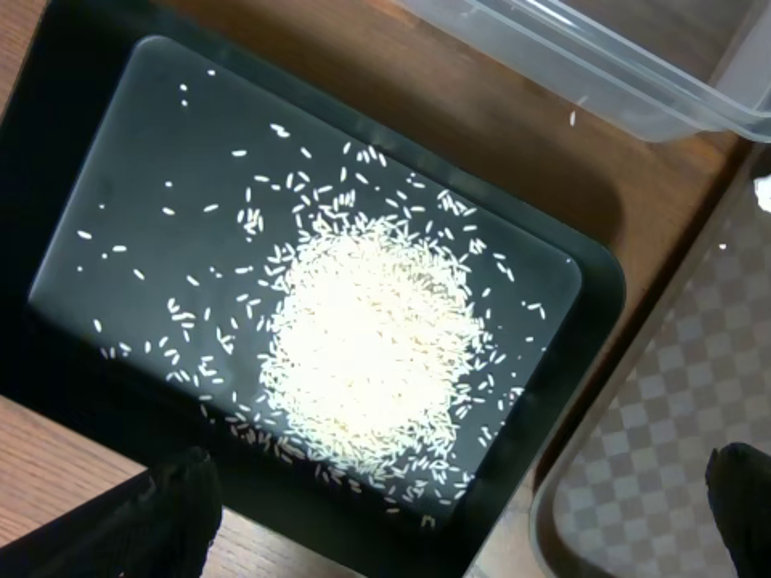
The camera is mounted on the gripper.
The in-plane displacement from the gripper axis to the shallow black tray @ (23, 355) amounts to 21.6cm to the left and 7.0cm down.
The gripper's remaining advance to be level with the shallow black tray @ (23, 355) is 14.4cm.
